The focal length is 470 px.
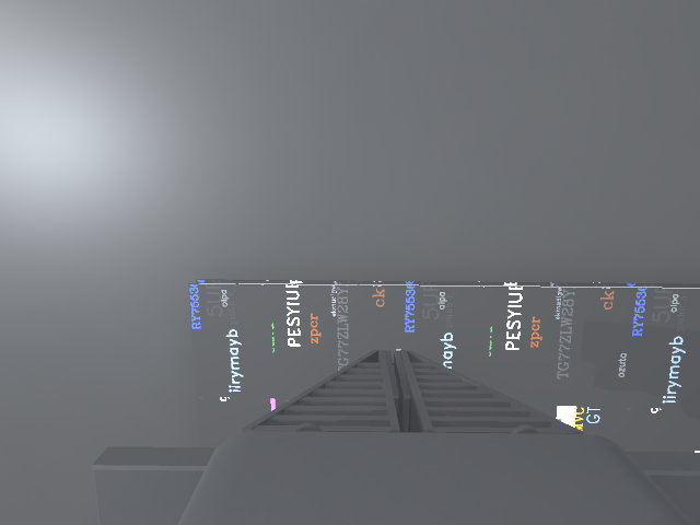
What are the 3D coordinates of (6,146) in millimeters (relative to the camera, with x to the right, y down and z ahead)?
(-152, -52, 210)

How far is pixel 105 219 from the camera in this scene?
0.213m

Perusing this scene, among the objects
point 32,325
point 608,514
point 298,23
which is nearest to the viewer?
point 608,514

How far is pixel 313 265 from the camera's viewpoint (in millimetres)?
210

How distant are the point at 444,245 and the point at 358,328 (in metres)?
0.052

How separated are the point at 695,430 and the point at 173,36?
10.83 inches

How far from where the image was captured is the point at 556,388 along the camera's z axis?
20.2 centimetres

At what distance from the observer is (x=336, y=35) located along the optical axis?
0.192 m

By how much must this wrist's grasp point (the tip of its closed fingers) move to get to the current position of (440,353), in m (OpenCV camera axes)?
(0.028, 0.010, 0.080)

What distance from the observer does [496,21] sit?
0.187 m

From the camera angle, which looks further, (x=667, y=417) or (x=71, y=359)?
(x=71, y=359)

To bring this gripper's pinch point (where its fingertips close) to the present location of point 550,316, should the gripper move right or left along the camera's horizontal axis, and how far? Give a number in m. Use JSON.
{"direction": "right", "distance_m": 0.073}

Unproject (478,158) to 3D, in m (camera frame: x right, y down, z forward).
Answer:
(0.053, -0.043, 0.197)

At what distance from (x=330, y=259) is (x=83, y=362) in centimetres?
13.0

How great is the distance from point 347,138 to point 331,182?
1.9 centimetres

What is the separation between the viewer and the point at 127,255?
215 millimetres

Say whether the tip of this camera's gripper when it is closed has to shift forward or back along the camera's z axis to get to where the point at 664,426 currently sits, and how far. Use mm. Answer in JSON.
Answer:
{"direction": "forward", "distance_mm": 79}

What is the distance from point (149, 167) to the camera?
8.15 inches

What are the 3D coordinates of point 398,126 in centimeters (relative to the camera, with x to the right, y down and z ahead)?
(2.0, -5.7, 19.7)

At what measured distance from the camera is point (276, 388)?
0.211 metres

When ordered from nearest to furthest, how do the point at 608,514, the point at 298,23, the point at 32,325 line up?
1. the point at 608,514
2. the point at 298,23
3. the point at 32,325

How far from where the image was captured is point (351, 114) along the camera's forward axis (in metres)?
0.197

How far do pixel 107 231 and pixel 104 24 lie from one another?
8.7 centimetres

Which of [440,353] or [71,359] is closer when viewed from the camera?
[440,353]

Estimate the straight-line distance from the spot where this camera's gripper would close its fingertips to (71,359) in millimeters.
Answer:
178

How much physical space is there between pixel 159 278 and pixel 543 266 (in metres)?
0.170

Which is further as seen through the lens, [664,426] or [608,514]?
[664,426]
